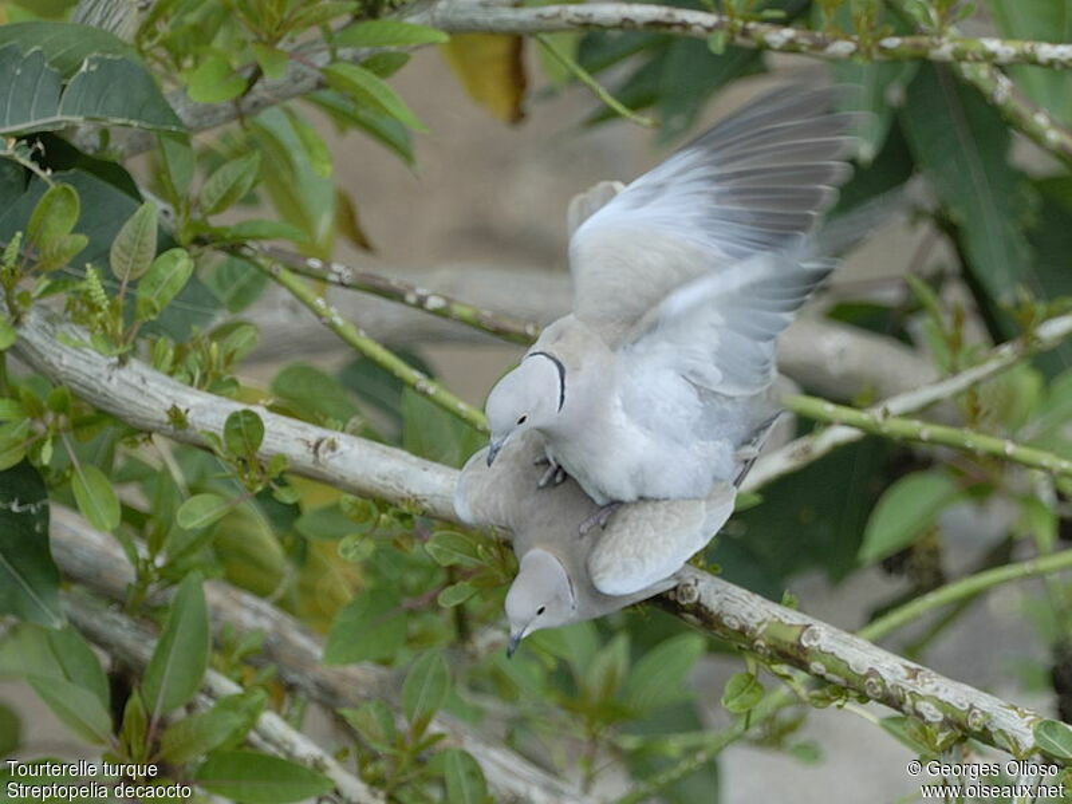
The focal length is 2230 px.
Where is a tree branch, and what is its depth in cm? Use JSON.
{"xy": [440, 485], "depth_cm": 114.1}
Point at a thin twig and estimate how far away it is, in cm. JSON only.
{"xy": [398, 292], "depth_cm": 126.4}
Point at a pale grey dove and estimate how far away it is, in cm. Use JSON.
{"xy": [680, 307], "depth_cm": 106.0}
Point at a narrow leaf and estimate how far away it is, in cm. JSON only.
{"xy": [178, 651], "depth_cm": 122.3}
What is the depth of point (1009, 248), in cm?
176.5
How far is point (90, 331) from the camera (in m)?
1.162
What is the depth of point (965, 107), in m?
1.786
